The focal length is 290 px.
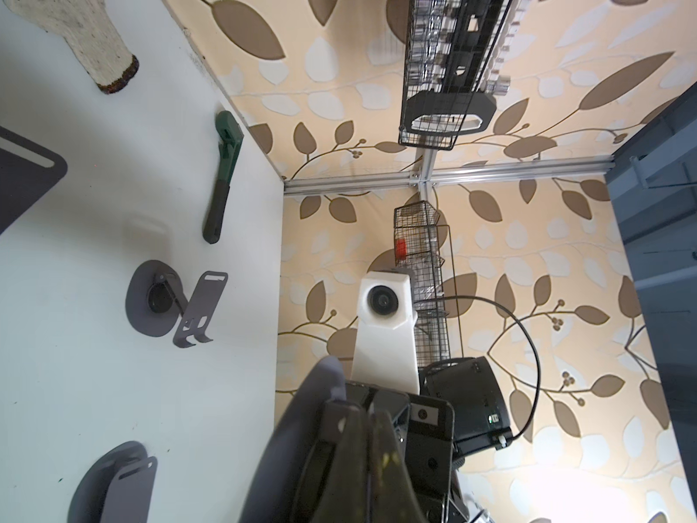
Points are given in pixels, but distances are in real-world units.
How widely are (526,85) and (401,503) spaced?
0.73m

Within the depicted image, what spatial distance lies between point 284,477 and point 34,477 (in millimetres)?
289

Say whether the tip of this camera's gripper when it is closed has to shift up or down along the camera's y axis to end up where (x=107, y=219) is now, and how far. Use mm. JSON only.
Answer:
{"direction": "up", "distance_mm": 91}

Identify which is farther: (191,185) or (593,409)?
(593,409)

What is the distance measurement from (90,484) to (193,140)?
15.59 inches

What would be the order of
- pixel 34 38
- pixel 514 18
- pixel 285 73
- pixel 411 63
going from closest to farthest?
pixel 34 38
pixel 514 18
pixel 411 63
pixel 285 73

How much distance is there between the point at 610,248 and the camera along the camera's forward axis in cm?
74.9

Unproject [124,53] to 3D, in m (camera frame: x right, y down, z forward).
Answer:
(-0.239, -0.210, 0.333)

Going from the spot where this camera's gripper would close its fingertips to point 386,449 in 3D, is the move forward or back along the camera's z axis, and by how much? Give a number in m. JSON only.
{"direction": "back", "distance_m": 0.021}

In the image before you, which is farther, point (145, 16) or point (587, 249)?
point (587, 249)

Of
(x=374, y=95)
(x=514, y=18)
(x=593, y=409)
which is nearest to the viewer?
(x=514, y=18)

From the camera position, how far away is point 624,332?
0.69m

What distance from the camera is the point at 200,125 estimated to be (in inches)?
18.63

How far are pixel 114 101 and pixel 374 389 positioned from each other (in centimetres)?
38.3

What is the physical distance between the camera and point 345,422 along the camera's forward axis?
0.312 feet

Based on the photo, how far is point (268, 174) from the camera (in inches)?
28.57

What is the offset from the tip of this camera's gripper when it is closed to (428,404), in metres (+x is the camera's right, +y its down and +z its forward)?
(0.048, 0.042, 0.102)

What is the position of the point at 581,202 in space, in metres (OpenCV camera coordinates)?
(0.674, -0.158, 0.793)

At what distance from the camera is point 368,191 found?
35.30 inches

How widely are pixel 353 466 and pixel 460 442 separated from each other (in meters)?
0.23

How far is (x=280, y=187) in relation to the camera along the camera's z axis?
0.80 meters

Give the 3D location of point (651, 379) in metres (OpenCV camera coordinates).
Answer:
(0.743, 0.270, 0.658)

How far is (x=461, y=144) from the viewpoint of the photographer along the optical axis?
2.431 ft

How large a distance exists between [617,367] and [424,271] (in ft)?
1.79

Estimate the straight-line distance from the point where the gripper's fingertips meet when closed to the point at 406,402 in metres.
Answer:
0.10

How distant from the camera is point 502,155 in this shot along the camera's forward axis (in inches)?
31.07

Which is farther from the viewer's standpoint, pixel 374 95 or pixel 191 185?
pixel 374 95
